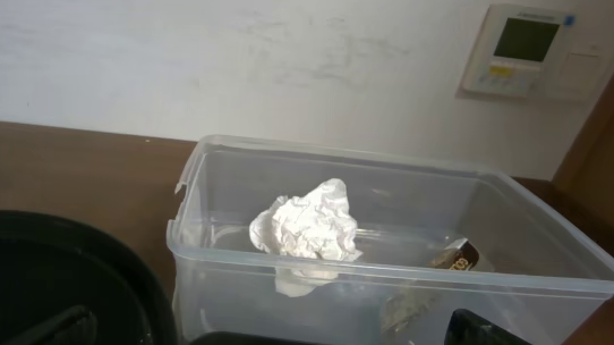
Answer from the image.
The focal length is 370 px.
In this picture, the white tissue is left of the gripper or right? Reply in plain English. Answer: To line up with the white tissue, the gripper must shift right.
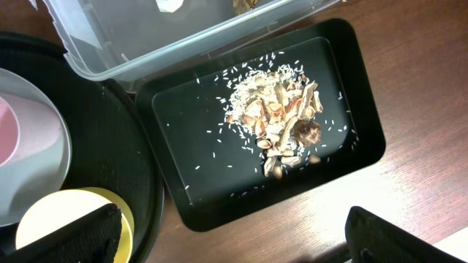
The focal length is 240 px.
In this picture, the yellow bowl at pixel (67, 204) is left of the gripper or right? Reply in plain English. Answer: To line up with the yellow bowl at pixel (67, 204), the gripper must shift left.
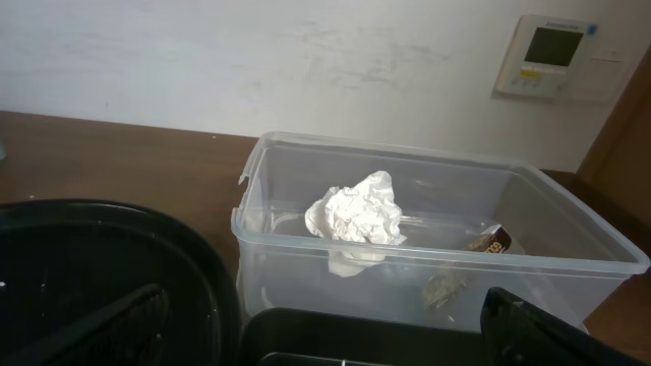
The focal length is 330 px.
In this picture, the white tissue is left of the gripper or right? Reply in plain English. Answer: To line up with the white tissue, the gripper must shift right.
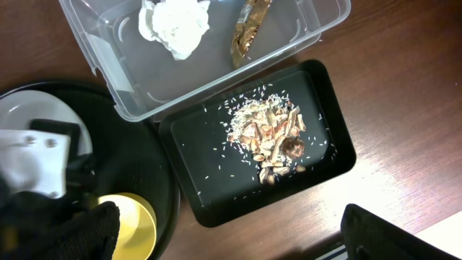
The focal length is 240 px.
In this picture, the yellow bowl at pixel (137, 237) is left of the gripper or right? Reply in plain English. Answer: To line up with the yellow bowl, the gripper must shift left.
